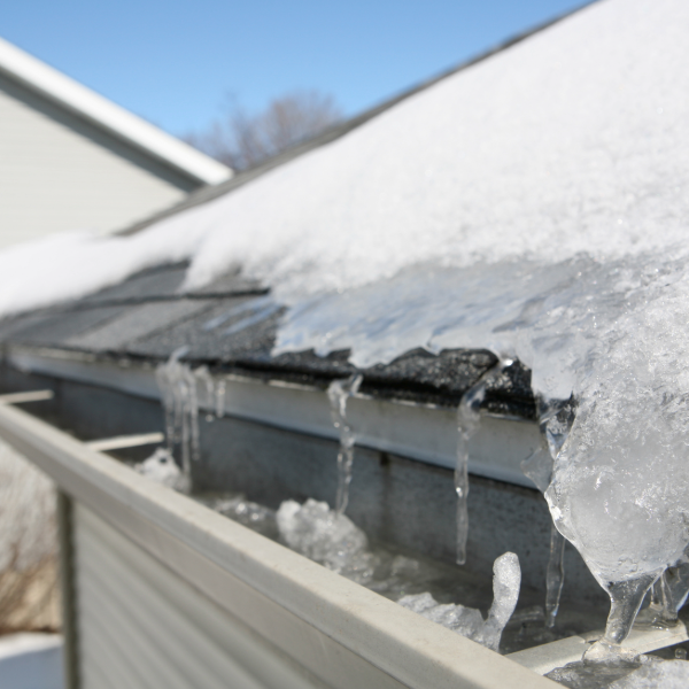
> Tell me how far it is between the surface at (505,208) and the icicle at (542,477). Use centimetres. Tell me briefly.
Just about 24.1 cm.
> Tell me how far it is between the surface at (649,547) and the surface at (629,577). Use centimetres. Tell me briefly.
Just about 1.8 cm.
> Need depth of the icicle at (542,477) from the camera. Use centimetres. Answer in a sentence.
The icicle at (542,477) sits about 46.9 cm away.
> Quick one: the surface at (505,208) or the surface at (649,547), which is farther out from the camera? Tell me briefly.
The surface at (505,208).
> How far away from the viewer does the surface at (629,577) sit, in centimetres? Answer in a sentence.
It's 44.0 cm away.
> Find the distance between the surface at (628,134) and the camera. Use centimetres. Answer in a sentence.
The camera is 62.6 cm from the surface at (628,134).
